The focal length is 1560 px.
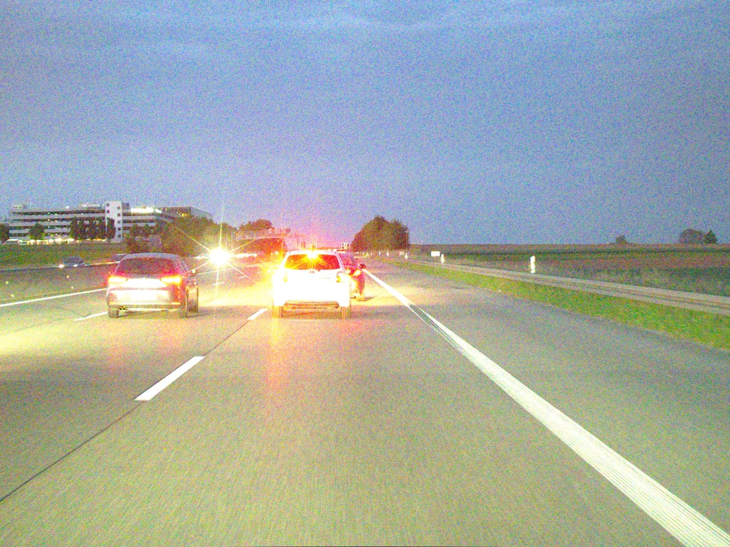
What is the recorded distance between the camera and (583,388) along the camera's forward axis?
1717 centimetres

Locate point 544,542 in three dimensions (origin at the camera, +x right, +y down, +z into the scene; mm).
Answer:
(933, 1392, 8158)

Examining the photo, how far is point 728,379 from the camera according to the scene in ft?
60.4

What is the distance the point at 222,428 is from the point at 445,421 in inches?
79.2

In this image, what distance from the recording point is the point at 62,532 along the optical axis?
8.37m

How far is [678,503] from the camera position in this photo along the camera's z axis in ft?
30.6

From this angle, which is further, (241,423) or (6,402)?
(6,402)

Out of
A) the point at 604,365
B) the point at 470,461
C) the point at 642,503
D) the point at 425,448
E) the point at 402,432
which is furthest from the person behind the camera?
the point at 604,365

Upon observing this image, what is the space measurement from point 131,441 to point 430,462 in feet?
8.53

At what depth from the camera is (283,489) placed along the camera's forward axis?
9839 mm

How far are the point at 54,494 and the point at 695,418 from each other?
6.64 meters

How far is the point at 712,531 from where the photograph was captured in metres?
8.43

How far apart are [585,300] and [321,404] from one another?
24725 mm

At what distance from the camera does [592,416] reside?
14239mm

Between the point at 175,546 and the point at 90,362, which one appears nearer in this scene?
the point at 175,546

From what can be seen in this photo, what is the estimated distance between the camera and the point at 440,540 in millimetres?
8144

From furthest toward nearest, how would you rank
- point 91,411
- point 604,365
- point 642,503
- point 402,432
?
point 604,365 → point 91,411 → point 402,432 → point 642,503

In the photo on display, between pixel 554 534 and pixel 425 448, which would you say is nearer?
pixel 554 534

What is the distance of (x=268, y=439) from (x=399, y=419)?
2.05m

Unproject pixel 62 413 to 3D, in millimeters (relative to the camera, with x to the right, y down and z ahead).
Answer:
(-2774, 1274, 14306)

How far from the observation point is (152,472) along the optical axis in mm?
10520

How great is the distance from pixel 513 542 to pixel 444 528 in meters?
0.53

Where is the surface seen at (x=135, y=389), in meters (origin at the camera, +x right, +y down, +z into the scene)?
(-2.45, 1.23, 16.71)
